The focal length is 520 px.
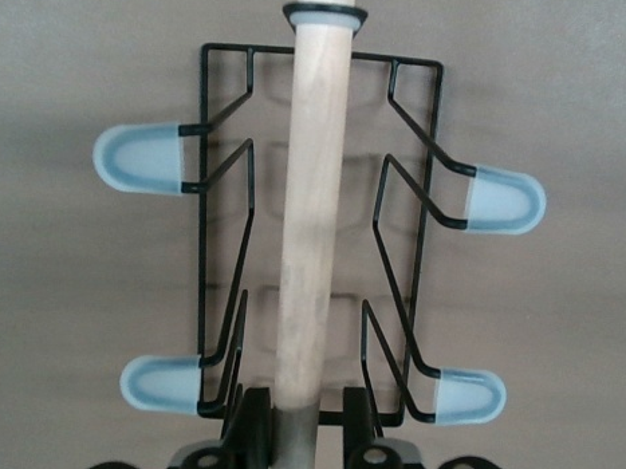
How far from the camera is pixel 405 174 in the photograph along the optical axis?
29.4 centimetres

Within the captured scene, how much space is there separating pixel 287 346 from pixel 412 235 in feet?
0.595

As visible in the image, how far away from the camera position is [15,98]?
0.293 m

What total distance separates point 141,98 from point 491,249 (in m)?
0.222

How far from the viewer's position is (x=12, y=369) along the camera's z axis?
339 millimetres

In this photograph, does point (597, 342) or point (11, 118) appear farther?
point (597, 342)

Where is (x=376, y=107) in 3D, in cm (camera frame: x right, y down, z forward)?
(3.6, -7.2, 29.0)

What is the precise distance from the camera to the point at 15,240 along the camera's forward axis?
0.316m

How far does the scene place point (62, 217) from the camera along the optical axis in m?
0.311

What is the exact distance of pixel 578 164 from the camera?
0.969 ft

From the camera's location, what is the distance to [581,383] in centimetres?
33.5

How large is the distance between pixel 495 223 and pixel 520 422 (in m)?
0.246

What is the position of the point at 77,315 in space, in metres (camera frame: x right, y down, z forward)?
(-0.145, 0.050, 0.328)

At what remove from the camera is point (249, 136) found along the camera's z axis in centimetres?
29.6

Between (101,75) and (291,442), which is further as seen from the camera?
(101,75)

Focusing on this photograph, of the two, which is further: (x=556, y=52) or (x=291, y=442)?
(x=556, y=52)

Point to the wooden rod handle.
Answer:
[310, 203]

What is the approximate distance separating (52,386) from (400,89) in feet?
0.935
